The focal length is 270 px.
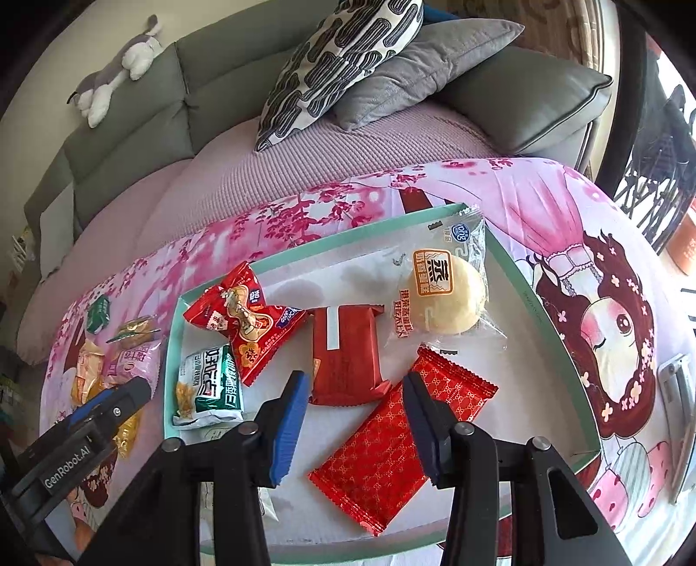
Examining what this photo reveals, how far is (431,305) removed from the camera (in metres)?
0.16

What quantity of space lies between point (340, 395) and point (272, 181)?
33.9cm

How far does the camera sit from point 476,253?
0.544ft

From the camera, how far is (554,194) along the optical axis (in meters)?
0.24

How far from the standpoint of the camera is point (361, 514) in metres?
0.13

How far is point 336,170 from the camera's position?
33.7 centimetres

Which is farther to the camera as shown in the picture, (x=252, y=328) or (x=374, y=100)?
(x=374, y=100)

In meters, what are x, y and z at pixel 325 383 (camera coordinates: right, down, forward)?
(-0.017, 0.047, 0.162)

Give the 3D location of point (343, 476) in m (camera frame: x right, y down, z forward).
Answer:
(-0.006, 0.105, 0.144)

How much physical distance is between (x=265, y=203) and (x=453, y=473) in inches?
14.32

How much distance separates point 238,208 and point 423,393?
1.224ft

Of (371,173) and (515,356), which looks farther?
(371,173)

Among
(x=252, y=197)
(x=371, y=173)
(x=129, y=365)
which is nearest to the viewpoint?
(x=129, y=365)

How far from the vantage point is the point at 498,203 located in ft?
0.81

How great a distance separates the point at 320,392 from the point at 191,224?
14.69 inches

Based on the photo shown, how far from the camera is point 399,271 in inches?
8.88

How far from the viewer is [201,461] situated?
0.06m

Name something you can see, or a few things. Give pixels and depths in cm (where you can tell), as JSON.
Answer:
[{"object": "red peanut pack", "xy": [244, 322], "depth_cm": 18.7}, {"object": "green-white pack", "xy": [211, 385], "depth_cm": 17.1}, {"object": "dark red bar", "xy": [346, 355], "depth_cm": 16.9}, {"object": "mint-green tray", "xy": [172, 370], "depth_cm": 19.4}, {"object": "plush toy", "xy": [118, 65]}, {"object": "red patterned pack", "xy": [392, 449], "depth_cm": 14.6}]
